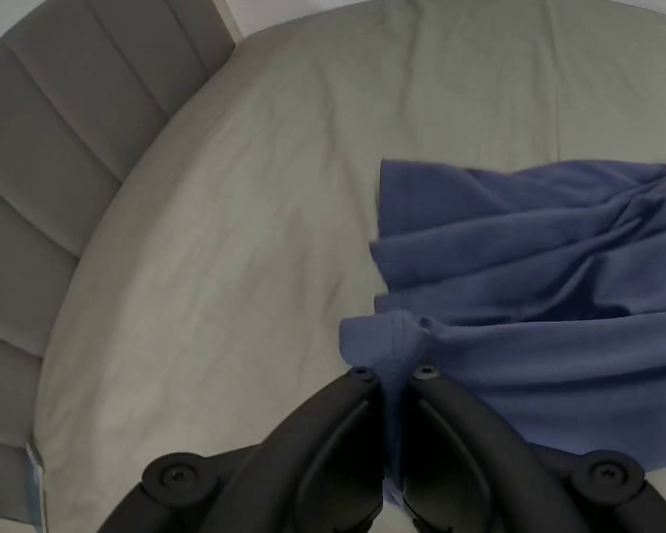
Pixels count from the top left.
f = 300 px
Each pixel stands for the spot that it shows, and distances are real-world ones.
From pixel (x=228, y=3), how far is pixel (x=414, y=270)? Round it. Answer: About 0.83 metres
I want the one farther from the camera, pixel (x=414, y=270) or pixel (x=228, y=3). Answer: Pixel (x=228, y=3)
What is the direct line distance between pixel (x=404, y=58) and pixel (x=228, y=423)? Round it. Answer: About 0.40 metres
